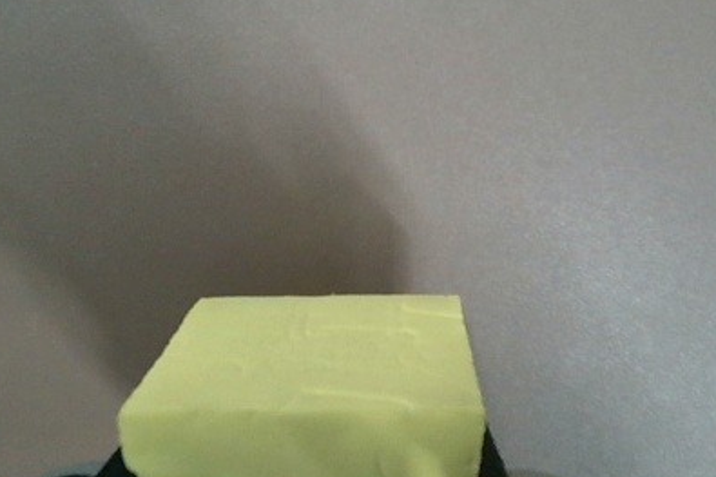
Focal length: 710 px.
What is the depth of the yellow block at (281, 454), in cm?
12.2
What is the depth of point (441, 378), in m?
0.13
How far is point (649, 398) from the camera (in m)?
0.20
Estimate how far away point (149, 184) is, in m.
0.19
